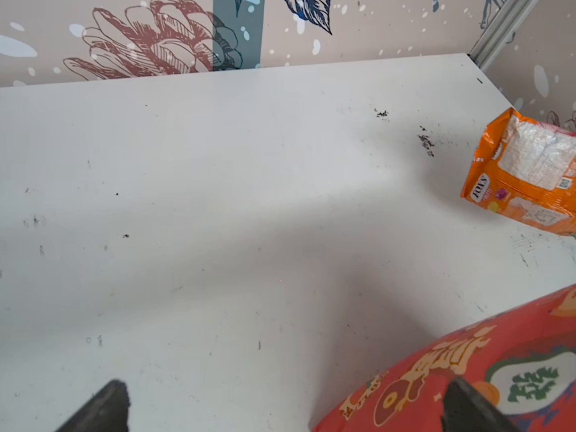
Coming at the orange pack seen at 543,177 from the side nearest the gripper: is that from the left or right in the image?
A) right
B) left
B)

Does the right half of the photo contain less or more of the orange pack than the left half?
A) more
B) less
A)

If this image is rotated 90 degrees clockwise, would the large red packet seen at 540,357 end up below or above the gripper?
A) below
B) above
A)

